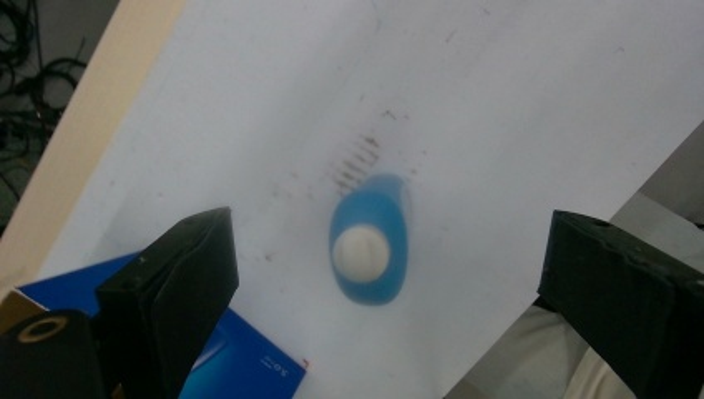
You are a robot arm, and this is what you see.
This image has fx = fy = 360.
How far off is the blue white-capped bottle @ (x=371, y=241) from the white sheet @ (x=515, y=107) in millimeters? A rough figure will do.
245
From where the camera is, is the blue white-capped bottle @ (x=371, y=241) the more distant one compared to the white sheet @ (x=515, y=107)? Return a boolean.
false
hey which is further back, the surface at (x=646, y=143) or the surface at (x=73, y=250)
surface at (x=73, y=250)
